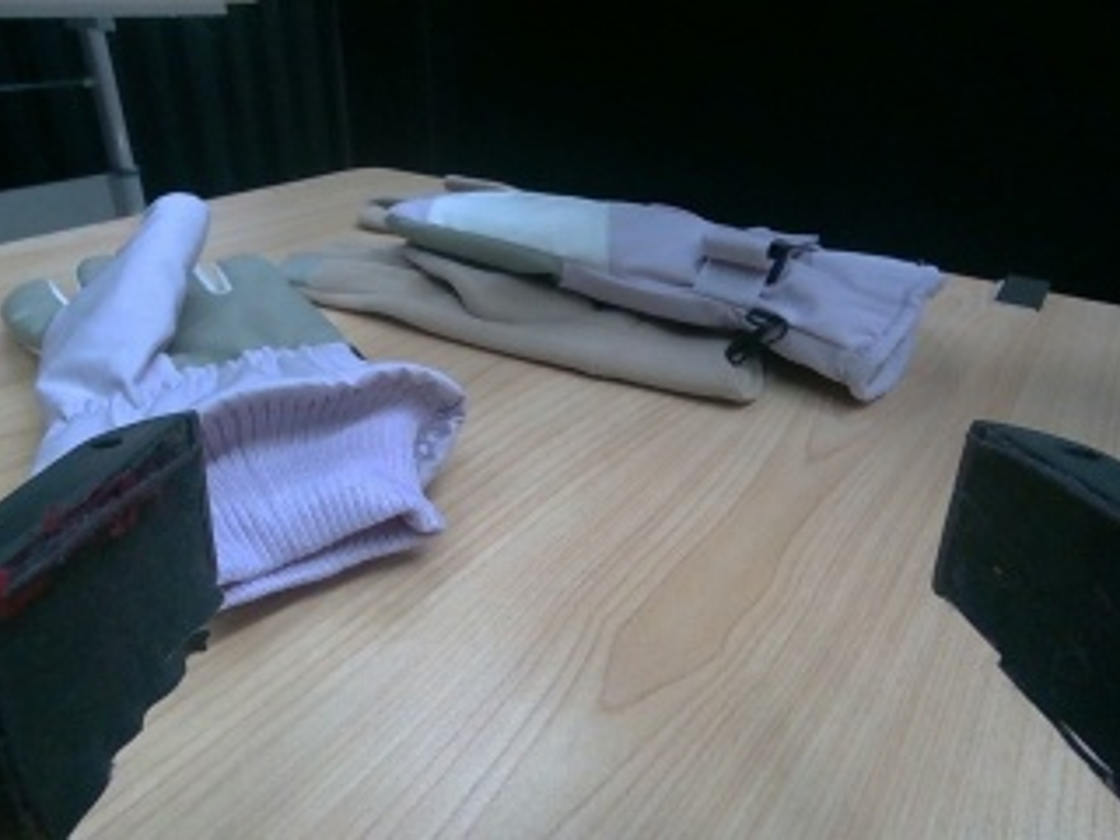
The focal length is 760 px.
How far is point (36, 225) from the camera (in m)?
1.51
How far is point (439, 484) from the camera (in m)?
0.24
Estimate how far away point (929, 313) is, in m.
0.36
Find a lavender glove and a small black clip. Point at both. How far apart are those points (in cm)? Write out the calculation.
Lavender glove: pixel (820, 306), depth ~ 28.4 cm
Small black clip: pixel (768, 327), depth ~ 28.6 cm
Difference across the image ~ 2.0 cm
Depth difference = 28.6 - 28.4 = 0.2 cm
Straight-line distance = sqrt(difference across the image**2 + depth difference**2) = sqrt(2.0**2 + 0.2**2) = 2.0 cm
